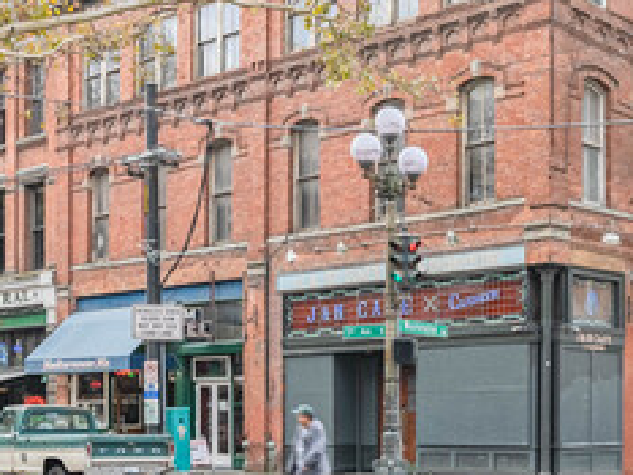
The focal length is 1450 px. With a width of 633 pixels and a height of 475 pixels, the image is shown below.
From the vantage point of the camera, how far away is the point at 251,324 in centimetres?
3230

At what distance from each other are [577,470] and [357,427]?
5757 millimetres

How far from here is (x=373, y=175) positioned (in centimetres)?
2277

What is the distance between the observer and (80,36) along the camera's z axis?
2080 cm

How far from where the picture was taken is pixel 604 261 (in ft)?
89.3

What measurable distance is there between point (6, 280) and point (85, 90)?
5.87m

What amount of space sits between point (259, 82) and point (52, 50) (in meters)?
10.3

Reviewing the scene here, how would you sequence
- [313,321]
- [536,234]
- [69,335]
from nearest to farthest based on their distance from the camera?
1. [536,234]
2. [313,321]
3. [69,335]

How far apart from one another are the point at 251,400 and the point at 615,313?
8783 mm

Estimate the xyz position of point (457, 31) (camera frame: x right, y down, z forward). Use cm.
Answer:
(273, -401, 2790)

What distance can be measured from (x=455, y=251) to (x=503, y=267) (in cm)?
134

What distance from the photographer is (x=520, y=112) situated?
26596 millimetres

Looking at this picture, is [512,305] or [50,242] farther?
[50,242]

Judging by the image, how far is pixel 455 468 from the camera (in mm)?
27535

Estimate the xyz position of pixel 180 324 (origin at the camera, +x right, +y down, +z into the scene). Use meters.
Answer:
(-2.35, 1.51, 26.18)

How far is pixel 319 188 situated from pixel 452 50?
479cm

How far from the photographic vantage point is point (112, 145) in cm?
3696

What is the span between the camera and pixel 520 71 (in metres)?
26.6

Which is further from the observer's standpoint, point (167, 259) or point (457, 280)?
point (167, 259)

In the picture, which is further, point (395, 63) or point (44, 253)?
point (44, 253)

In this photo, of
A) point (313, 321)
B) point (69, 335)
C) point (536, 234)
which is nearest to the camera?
point (536, 234)

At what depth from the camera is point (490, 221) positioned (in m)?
27.1

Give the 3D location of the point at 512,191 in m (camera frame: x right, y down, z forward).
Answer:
(3.61, -0.85, 26.68)
